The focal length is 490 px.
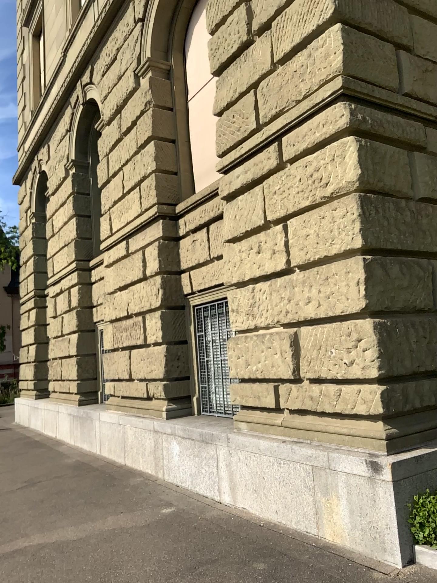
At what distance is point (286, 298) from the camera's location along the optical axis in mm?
4473

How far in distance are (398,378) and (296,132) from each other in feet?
7.81

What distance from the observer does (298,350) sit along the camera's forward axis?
4312mm

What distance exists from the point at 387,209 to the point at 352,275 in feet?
2.46

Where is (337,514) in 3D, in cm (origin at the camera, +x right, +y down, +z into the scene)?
(91, 175, 371)

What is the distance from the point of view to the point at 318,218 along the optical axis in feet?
13.7

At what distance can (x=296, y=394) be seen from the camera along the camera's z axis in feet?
14.3

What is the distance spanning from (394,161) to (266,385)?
2.36 meters

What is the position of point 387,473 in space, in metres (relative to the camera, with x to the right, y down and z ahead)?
(1.18, 1.31, 3.38)

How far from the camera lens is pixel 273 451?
4.32 meters

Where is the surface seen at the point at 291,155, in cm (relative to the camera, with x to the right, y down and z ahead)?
(69, -122, 455)

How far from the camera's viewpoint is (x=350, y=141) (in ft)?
13.3

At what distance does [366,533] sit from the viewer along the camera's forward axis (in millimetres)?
3418

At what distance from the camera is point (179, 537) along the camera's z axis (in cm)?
405

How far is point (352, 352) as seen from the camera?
150 inches

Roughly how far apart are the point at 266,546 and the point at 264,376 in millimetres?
1511
